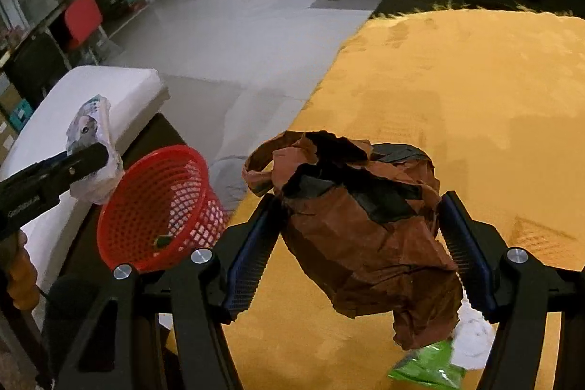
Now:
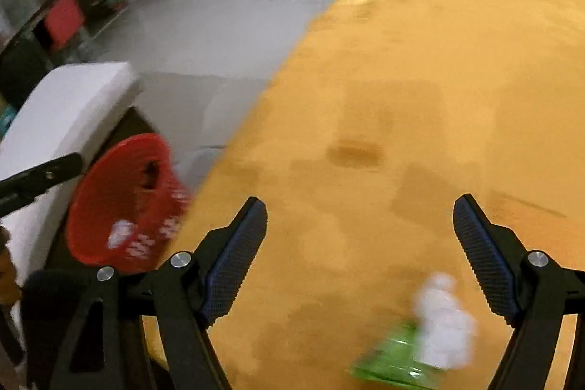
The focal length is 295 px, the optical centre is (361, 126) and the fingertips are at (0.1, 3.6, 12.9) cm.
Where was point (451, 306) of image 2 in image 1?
[479, 317]
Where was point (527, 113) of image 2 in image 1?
[542, 140]
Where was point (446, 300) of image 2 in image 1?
[474, 311]
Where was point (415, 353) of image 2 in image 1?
[443, 356]
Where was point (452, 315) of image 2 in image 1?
[480, 324]
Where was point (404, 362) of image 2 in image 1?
[433, 364]
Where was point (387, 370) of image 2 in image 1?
[416, 371]
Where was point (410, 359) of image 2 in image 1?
[439, 362]
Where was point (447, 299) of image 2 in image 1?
[475, 311]
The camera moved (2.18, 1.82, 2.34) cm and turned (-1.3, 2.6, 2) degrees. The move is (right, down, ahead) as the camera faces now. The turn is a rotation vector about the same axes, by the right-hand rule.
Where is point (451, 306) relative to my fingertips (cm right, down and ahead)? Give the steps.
In image 1: (479, 317)
Lens distortion: too large to triangulate
Estimated depth: about 14.8 cm
Right of the camera: about 5.5 cm
Down from the camera: about 11.0 cm
From the fingertips = (right, down, depth) - fingertips = (5.5, 11.0, 14.8) - (0.1, 3.6, 12.9) = (5.4, 7.4, 1.9) cm
Would closing now pinch that exact spot? no
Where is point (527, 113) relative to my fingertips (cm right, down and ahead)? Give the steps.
In image 1: (542, 140)
Lens distortion: too large to triangulate
Estimated depth: about 27.7 cm
Right of the camera: about 17.7 cm
Down from the camera: about -1.4 cm
From the fingertips = (right, down, depth) - fingertips = (17.7, -1.4, 27.7) - (0.1, 3.6, 12.9) = (17.6, -5.0, 14.8) cm
Would closing now pinch that exact spot? no
